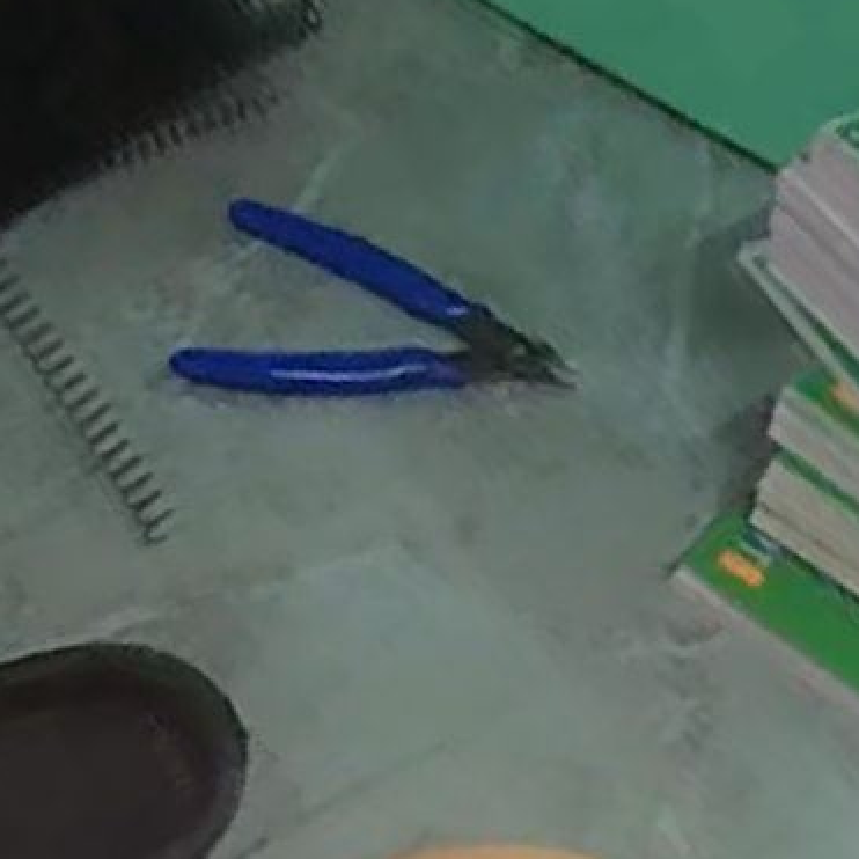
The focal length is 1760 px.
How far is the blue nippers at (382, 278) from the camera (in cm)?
57.1
